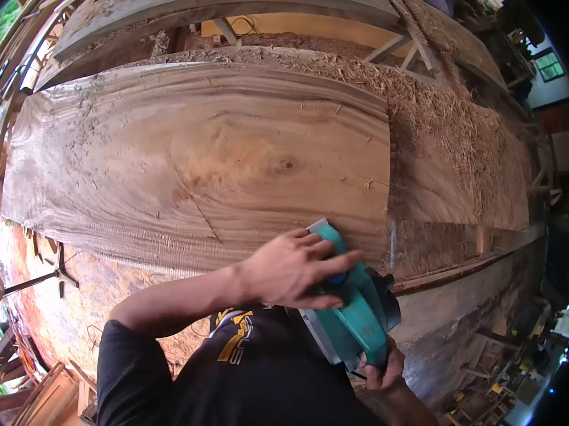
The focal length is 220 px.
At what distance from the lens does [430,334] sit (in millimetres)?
1535

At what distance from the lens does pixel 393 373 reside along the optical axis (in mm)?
245

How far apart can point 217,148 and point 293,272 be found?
252 mm

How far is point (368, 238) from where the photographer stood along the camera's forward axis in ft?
1.310

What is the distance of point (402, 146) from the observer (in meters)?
0.465

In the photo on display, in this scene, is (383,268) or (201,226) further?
(383,268)

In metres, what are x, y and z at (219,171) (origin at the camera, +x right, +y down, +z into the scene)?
(-0.113, -0.073, 0.365)

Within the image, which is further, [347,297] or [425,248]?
[425,248]

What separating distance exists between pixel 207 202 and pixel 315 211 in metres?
0.189

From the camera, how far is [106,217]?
0.332 metres

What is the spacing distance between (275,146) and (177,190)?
193mm

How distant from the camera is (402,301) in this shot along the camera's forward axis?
55.32 inches

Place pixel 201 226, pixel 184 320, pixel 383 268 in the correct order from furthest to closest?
pixel 383 268 > pixel 201 226 > pixel 184 320

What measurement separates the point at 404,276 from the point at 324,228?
1470mm

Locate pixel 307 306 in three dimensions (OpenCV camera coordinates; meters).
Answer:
(0.031, 0.121, 0.264)

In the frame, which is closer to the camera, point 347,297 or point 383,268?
point 347,297

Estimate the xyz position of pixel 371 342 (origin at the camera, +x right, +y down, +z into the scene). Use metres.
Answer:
(0.113, 0.161, 0.225)

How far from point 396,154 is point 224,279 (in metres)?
0.458

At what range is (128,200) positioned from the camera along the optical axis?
1.114ft

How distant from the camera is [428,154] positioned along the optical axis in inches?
18.78

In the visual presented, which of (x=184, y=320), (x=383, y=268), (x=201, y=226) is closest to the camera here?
(x=184, y=320)

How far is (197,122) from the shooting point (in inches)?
14.19

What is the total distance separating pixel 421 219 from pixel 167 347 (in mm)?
1720
